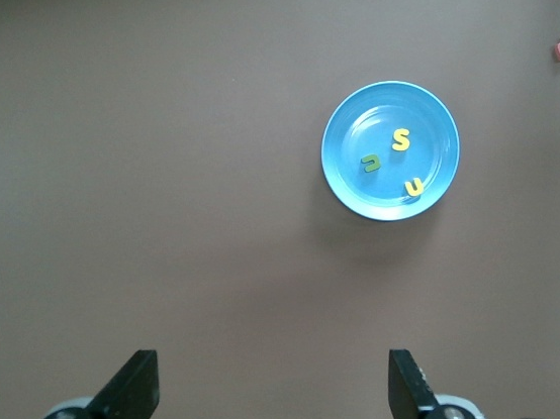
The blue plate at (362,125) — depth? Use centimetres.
It's 56.2 centimetres away.

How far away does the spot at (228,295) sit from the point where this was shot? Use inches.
Maybe 24.3 inches.

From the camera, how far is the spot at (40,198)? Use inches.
Approximately 23.9 inches.

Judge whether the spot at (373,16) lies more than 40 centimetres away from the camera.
Yes

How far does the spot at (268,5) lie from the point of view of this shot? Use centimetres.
The depth is 55.2 centimetres.

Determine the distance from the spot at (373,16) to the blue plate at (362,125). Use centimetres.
That's roughly 15.4 centimetres.

